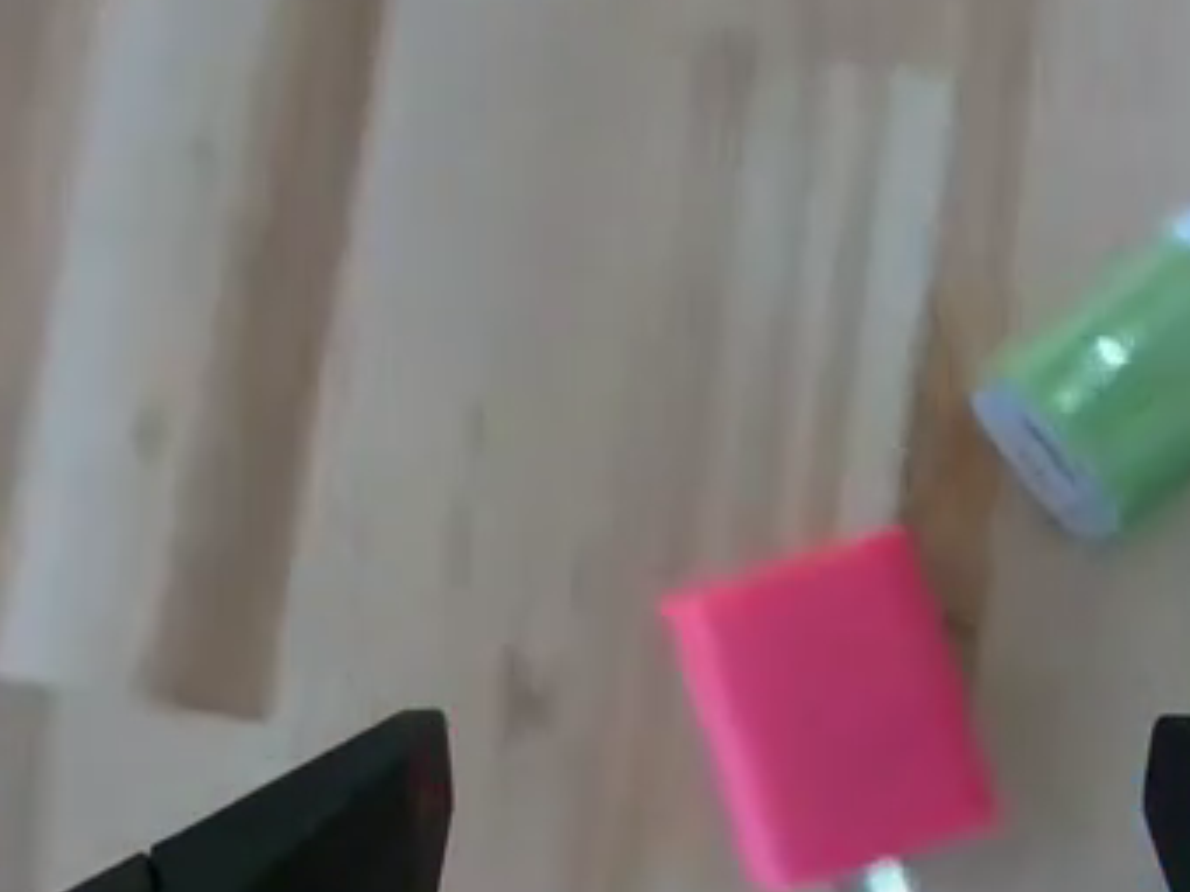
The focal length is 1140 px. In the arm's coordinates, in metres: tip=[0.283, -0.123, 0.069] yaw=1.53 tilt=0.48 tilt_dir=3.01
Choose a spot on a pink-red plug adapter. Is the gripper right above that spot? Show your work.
Pink-red plug adapter: pixel (827, 704)
Spot straight below the gripper: (765, 772)
Gap right in the image ≈ 0.007 m
Gap up in the image ≈ 0.007 m
Image right, in the arm's axes = (cos(yaw), sin(yaw)) = (cos(1.53), sin(1.53)) = (0.041, 0.999)
Image up, in the arm's axes = (-sin(yaw), cos(yaw)) = (-0.999, 0.041)
Move = gap right × image right + gap up × image up = 0.007 × (0.041, 0.999) + 0.007 × (-0.999, 0.041) = (-0.007, 0.007) m
Target = tip + move = (0.283, -0.123) + (-0.007, 0.007) = (0.276, -0.116) m
Distance to move = √((-0.007)² + 0.007²) = 0.010 m
Lined up (within 0.02 m)? 0.010 < 0.02, so yes
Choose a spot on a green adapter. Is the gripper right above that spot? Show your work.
Green adapter: pixel (1146, 372)
Spot straight below the gripper: (765, 772)
Gap right in the image ≈ 0.047 m
Gap up in the image ≈ 0.049 m
Image right, in the arm's axes = (cos(yaw), sin(yaw)) = (cos(1.53), sin(1.53)) = (0.041, 0.999)
Image up, in the arm's axes = (-sin(yaw), cos(yaw)) = (-0.999, 0.041)
Move = gap right × image right + gap up × image up = 0.047 × (0.041, 0.999) + 0.049 × (-0.999, 0.041) = (-0.047, 0.049) m
Target = tip + move = (0.283, -0.123) + (-0.047, 0.049) = (0.236, -0.074) m
Distance to move = √((-0.047)² + 0.049²) = 0.068 m
Lined up (within 0.02 m)? 0.068 ≥ 0.02, so no
